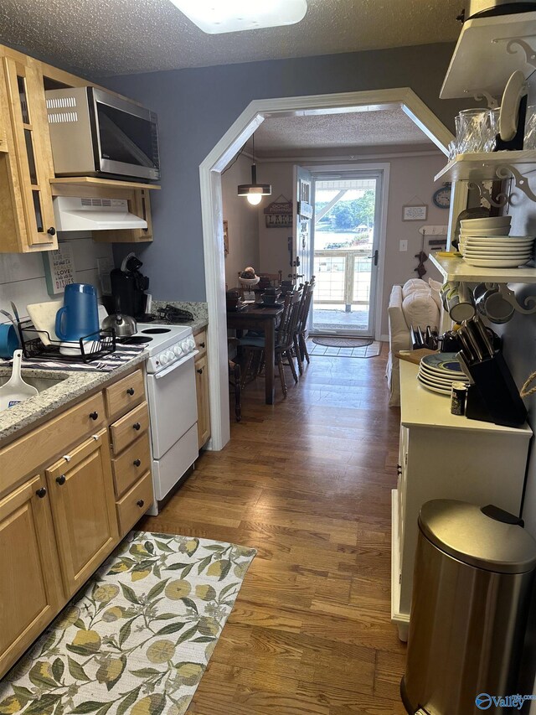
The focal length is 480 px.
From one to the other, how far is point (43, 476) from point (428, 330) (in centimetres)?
228

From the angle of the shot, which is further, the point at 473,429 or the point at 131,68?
the point at 131,68

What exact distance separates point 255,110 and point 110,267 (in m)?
1.34

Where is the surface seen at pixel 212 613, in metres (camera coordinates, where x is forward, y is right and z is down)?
(1.98, -0.23, 1.06)

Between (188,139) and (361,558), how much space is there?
253 cm

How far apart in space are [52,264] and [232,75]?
4.84 feet

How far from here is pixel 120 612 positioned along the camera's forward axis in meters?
1.98

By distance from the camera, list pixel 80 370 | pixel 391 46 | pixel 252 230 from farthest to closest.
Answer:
1. pixel 252 230
2. pixel 391 46
3. pixel 80 370

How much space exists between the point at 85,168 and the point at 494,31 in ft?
5.81

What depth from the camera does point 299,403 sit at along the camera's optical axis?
423 centimetres

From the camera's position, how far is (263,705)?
5.27 feet

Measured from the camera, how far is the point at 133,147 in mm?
2576

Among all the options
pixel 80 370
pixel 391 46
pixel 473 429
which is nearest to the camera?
pixel 473 429

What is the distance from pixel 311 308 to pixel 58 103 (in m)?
4.79

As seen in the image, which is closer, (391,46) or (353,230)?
(391,46)

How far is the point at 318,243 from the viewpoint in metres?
6.88

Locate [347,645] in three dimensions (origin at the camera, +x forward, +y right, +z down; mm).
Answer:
(1833, 303, 1100)

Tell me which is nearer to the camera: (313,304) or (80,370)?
(80,370)

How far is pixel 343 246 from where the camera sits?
22.2 feet

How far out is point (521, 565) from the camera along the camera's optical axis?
1.27m

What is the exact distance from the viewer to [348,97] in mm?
2562

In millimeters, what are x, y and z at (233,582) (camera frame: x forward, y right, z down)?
(2158, -157, 1012)

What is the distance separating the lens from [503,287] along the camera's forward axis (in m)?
1.51
